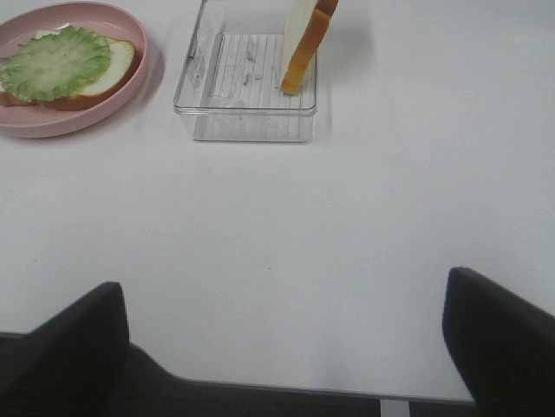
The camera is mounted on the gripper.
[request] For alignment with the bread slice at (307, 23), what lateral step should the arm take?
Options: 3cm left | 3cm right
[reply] 3cm right
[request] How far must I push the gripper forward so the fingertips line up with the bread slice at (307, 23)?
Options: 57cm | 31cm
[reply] 31cm
